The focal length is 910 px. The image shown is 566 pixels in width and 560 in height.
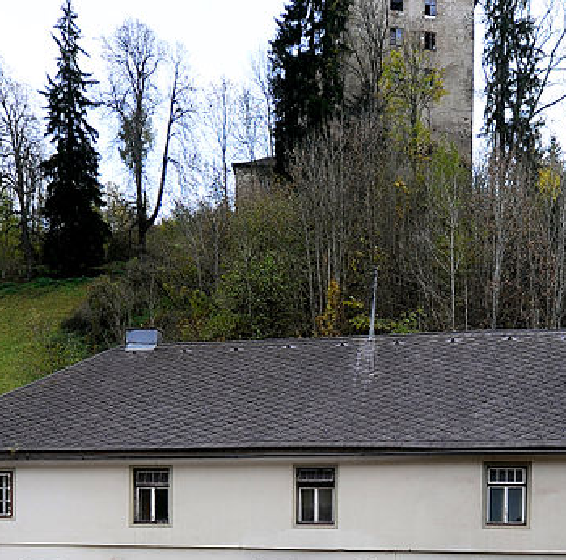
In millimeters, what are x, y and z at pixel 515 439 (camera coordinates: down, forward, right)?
(3525, 19911, 5132)

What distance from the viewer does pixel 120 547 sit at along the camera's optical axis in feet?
72.6

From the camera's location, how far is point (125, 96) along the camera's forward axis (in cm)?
5554

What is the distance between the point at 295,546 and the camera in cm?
2098

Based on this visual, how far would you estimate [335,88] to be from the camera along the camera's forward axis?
4144 cm

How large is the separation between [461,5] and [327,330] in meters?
25.2

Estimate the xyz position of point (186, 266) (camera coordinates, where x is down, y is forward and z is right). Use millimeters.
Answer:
(-609, 40599, -4197)

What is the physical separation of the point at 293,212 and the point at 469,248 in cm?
756

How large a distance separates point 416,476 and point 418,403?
211cm

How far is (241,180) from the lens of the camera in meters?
46.8

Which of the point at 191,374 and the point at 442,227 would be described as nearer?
the point at 191,374

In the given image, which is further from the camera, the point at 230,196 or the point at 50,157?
the point at 50,157

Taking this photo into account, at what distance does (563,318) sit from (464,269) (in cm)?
424

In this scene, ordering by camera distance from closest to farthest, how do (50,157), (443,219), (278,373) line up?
(278,373), (443,219), (50,157)

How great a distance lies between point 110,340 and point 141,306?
2.14 m

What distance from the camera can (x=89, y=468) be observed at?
2247 cm

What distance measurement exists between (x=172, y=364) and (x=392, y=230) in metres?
12.5

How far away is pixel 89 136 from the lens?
57.8 meters

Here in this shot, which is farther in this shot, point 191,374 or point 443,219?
point 443,219

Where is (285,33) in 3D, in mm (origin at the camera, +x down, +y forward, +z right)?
(-11549, 42857, 131)

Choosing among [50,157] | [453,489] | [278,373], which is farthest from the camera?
[50,157]

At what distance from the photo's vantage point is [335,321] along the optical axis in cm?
3361

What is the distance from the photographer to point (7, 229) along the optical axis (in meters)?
63.0
